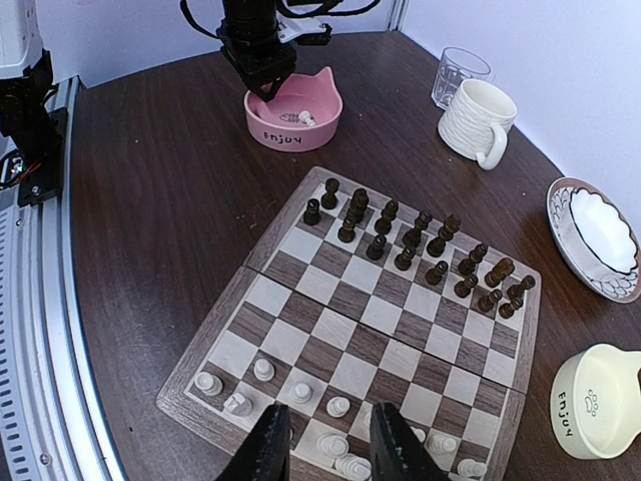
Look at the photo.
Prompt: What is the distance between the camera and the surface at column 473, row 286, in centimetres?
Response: The depth is 28.7 centimeters.

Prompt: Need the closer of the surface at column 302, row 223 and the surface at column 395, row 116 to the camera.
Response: the surface at column 302, row 223

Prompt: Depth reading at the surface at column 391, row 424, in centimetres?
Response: It's 7.7 centimeters away.

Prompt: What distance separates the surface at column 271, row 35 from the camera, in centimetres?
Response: 33.4 centimeters.

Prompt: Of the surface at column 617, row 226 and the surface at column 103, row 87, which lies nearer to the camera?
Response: Going with the surface at column 617, row 226.

